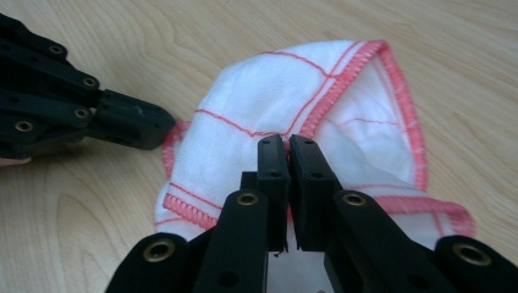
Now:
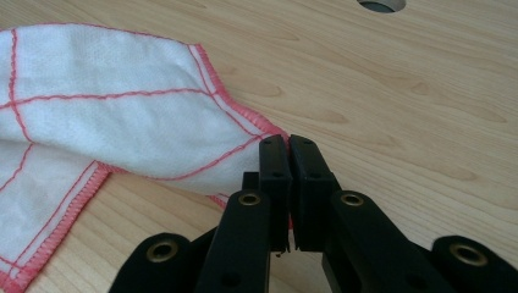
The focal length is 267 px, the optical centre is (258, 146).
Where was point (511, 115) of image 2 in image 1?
out of view
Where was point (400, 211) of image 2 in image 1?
out of view
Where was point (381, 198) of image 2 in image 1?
out of view
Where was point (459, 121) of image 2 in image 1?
out of view
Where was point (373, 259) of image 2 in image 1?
on the gripper
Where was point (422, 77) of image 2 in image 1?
out of view
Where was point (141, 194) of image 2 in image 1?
out of view
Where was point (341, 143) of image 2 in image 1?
out of view
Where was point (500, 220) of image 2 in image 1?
out of view
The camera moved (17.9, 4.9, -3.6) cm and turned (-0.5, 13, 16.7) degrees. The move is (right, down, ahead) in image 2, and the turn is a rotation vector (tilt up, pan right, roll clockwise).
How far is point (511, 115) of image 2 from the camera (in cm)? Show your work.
In image 1: out of view, so can't triangulate
Depth ≈ 18.8 cm
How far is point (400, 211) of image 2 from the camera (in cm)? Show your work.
In image 1: out of view, so can't triangulate
Depth ≈ 15.0 cm
